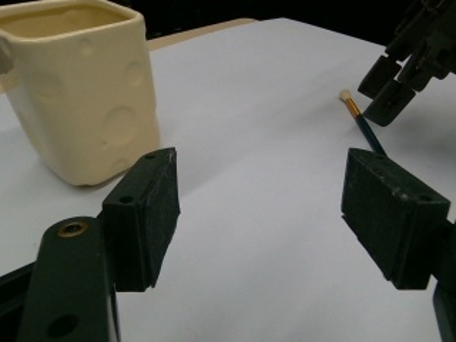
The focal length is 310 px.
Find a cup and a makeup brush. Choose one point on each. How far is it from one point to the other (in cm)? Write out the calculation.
Cup: pixel (67, 46), depth ≈ 16.5 cm
Makeup brush: pixel (345, 96), depth ≈ 35.1 cm
Gap across the image ≈ 21.2 cm
Depth gap = 35.1 - 16.5 = 18.6 cm
Total distance = sqrt(gap across the image^2 + depth gap^2) = sqrt(21.2^2 + 18.6^2) = 28.2 cm
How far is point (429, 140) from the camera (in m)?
0.30
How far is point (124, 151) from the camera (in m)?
0.23
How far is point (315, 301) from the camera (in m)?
0.17
